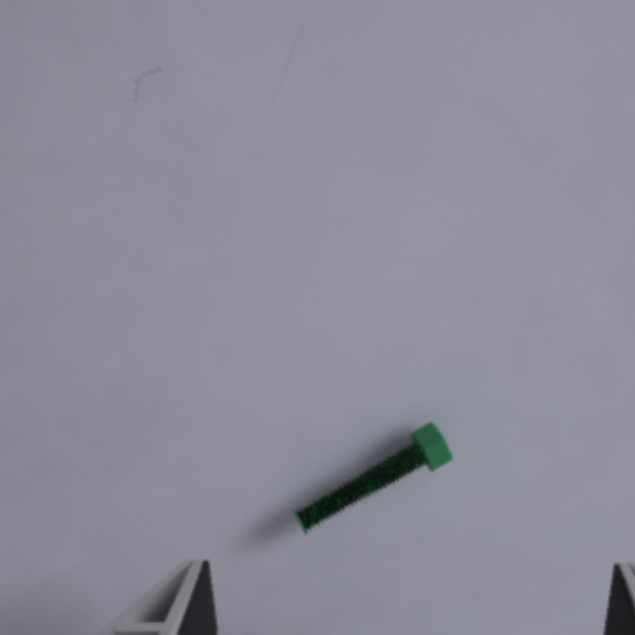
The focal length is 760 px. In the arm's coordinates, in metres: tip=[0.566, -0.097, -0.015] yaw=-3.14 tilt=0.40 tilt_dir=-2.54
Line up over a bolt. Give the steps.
Bolt: pixel (380, 475)
Going straight down, the gripper lands at: (364, 522)
Error right in the image ≈ 0.002 m
Error up in the image ≈ 0.013 m
Image right, in the arm's axes = (cos(yaw), sin(yaw)) = (cos(-3.14), sin(-3.14)) = (-1.000, -0.002)
Image up, in the arm's axes = (-sin(yaw), cos(yaw)) = (0.002, -1.000)
Move = error right * image right + error up * image up = 0.002 * (-1.000, -0.002) + 0.013 * (0.002, -1.000) = (-0.002, -0.013) m
Goal = tip + move = (0.566, -0.097) + (-0.002, -0.013) = (0.564, -0.110) m
Length of the move = sqrt((-0.002)^2 + (-0.013)^2) = 0.013 m
Lined up already (within 0.02 m)? 0.013 < 0.02, so yes
